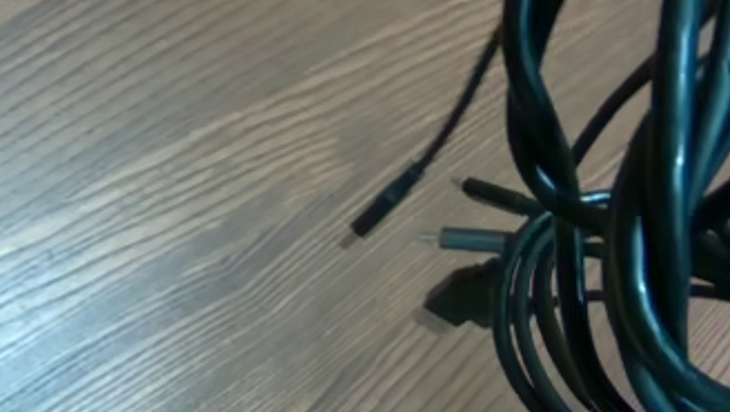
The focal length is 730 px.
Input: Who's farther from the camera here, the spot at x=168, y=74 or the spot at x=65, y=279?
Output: the spot at x=168, y=74
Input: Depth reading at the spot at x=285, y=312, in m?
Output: ~0.411 metres
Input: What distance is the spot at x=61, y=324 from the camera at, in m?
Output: ~0.349 metres
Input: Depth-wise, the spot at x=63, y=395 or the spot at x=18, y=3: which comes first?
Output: the spot at x=63, y=395
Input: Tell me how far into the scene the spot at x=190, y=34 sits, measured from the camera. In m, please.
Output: ~0.440 metres
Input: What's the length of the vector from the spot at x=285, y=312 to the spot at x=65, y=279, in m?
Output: ~0.125 metres
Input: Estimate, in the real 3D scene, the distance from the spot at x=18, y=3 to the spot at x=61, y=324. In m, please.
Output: ~0.189 metres
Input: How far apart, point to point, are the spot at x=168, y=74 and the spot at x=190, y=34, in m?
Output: ~0.033 metres
